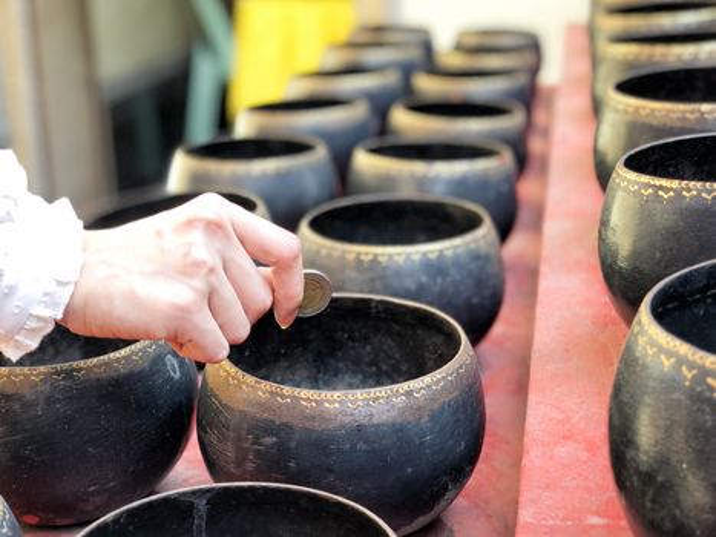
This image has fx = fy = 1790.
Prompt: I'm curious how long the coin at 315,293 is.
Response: About 2.6 cm, I think.

